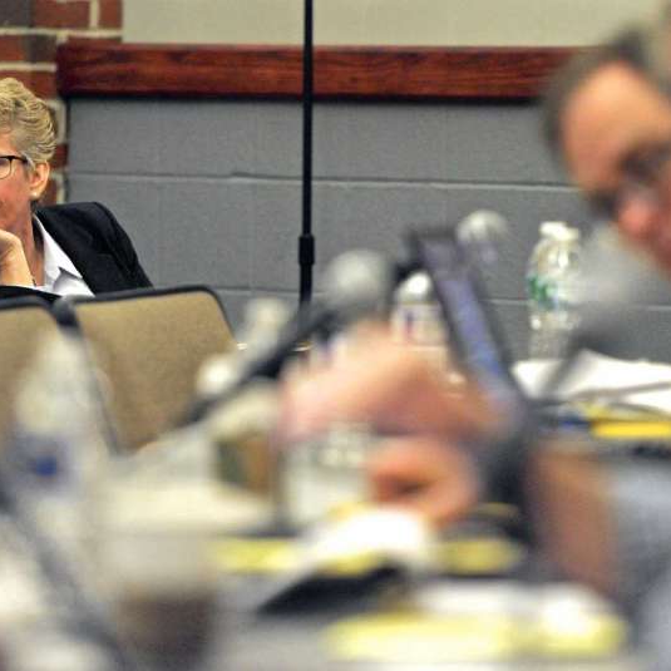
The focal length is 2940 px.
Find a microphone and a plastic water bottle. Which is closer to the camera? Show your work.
Microphone: at (338, 305), depth ≈ 272.1 cm
Plastic water bottle: at (62, 448), depth ≈ 247.3 cm
Depths: 247.3 < 272.1
Closer: plastic water bottle
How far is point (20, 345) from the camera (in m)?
3.54
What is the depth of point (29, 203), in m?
4.90
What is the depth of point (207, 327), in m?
4.20
